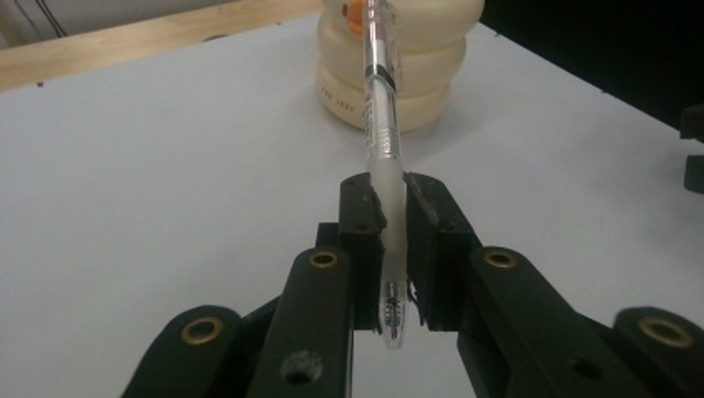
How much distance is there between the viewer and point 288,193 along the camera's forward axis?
220 millimetres

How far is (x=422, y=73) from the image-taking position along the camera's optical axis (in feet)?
0.72

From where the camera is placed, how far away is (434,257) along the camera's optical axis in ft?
0.26

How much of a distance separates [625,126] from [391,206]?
31.2 cm

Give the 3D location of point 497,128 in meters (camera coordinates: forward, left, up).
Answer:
(0.284, -0.114, 0.056)

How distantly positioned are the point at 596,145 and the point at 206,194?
0.29 meters

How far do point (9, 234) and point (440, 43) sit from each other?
25.4 cm

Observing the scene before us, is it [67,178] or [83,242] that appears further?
[67,178]

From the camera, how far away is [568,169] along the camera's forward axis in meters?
0.26

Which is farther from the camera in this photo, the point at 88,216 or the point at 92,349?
the point at 88,216

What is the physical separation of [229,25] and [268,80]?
138 mm

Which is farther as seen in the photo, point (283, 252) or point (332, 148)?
point (332, 148)

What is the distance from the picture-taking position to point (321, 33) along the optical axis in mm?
232

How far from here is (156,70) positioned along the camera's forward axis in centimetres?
28.6

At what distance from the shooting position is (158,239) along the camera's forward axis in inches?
7.54

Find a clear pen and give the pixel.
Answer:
(382, 116)

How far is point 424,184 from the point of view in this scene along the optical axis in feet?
0.32

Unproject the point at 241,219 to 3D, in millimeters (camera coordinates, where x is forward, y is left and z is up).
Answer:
(205, 63, -12)

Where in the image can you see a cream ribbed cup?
[405,63]
